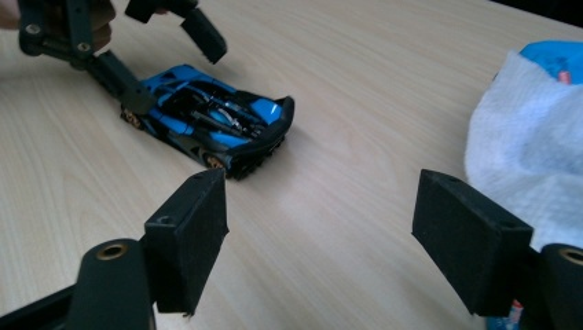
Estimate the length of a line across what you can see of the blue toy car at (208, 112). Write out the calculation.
Physical size ≈ 6.5 cm
Opposite edges: (187, 155), (224, 82)
Size in pixels = √((224 - 187)² + (155 - 82)²) = 82 px
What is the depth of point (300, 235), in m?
0.182
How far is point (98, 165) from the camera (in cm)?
21.7
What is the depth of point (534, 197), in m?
0.119
